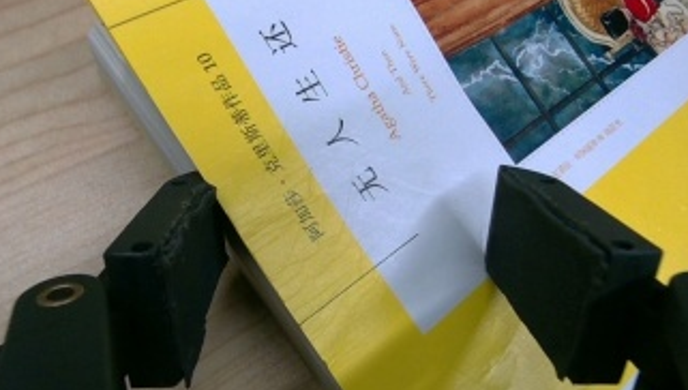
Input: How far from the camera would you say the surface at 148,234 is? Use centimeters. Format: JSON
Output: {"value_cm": 6.7}
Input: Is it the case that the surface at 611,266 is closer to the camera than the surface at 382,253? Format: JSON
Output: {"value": true}
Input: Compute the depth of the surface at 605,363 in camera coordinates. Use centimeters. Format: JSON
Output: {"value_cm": 7.1}
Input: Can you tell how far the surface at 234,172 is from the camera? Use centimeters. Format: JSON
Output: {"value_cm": 9.3}
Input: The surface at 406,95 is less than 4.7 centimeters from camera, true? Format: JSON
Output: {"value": false}
